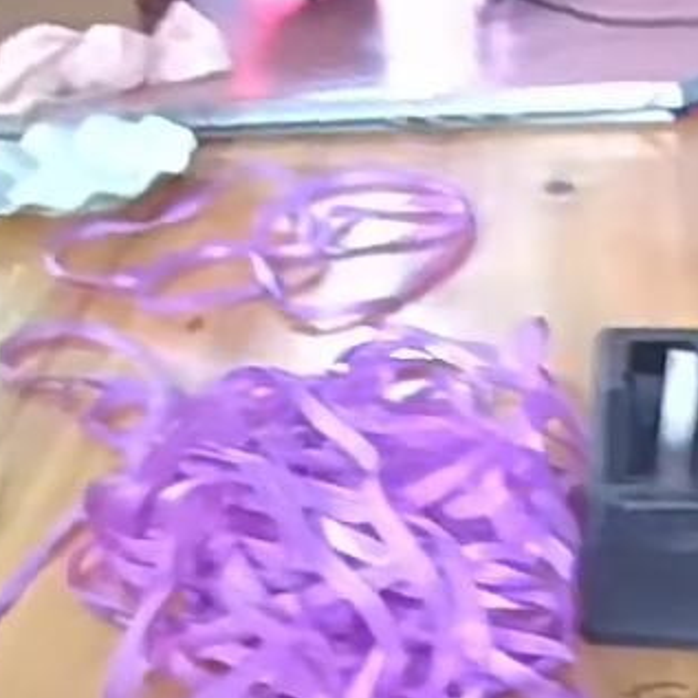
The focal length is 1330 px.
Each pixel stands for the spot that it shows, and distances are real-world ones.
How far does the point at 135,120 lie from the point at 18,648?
615 millimetres

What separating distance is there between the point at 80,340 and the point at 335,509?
307 mm

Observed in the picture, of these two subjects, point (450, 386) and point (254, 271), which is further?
point (254, 271)

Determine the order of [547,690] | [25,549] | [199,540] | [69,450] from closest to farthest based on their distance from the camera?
[547,690], [199,540], [25,549], [69,450]

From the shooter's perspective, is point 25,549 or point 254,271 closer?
point 25,549

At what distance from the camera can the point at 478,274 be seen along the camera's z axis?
84.0cm

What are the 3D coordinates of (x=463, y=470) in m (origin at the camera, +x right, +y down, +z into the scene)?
(0.048, 0.050, 0.548)

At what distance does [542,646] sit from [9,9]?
0.880 m

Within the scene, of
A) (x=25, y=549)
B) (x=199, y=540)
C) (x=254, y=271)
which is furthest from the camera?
(x=254, y=271)

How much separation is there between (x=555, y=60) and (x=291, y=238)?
0.487 metres

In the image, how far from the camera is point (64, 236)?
0.947 m

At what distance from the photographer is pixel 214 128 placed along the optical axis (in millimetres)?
1109

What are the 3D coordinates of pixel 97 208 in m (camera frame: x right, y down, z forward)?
(-0.180, -0.101, 0.969)

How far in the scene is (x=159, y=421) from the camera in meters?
0.641

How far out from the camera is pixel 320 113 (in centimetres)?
115.6

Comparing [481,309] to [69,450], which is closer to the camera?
[69,450]

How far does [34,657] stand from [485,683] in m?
0.192

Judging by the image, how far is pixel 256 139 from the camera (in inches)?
43.46

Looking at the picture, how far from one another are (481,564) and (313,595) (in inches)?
2.54

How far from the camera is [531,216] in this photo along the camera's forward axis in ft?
2.940

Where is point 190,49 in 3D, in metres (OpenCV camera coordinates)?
(-0.136, -0.256, 1.164)

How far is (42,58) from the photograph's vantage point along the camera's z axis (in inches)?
45.29

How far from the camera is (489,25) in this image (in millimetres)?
1314
